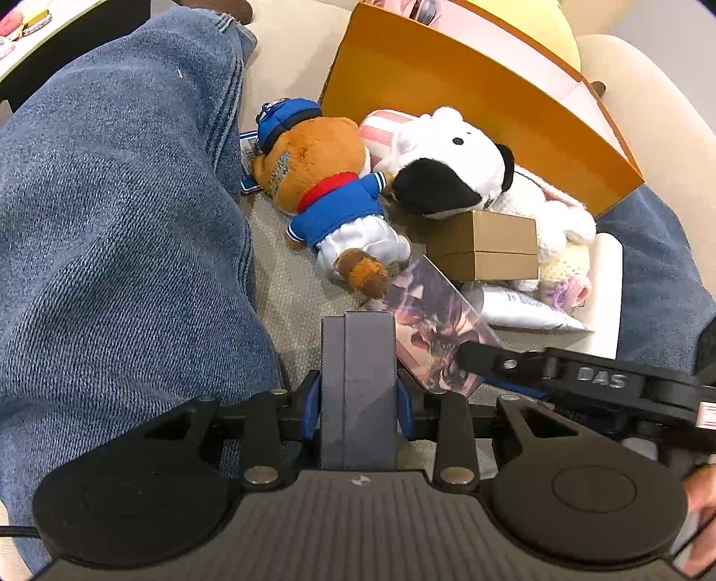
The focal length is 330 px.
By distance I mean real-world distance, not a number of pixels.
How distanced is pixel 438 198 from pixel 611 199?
17.7 cm

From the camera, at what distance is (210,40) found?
148mm

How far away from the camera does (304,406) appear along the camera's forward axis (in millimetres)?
104

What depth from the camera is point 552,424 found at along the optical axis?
0.247 feet

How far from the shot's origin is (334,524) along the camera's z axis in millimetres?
47

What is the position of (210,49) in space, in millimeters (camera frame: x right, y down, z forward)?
(-94, -157, 148)

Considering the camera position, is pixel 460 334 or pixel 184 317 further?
pixel 460 334

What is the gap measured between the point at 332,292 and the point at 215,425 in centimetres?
13.3

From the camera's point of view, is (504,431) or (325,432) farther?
(325,432)

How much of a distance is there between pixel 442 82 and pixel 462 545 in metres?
0.253

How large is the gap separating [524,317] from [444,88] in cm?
17.4

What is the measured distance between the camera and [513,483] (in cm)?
5.4

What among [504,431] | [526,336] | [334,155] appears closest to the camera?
[504,431]

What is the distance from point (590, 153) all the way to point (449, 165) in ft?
0.435

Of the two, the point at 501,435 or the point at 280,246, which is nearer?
the point at 501,435

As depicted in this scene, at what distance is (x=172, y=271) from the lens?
100 millimetres

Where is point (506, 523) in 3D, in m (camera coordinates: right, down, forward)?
(0.025, 0.038, 0.043)

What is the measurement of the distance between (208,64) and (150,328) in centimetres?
16.4

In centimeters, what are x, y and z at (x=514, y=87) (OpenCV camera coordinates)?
(10.8, -14.9, 18.0)

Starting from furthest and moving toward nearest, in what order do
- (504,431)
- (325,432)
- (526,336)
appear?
(526,336)
(325,432)
(504,431)

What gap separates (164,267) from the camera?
0.097 metres

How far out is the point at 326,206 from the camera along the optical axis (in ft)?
0.573

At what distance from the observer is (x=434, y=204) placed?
0.632 ft
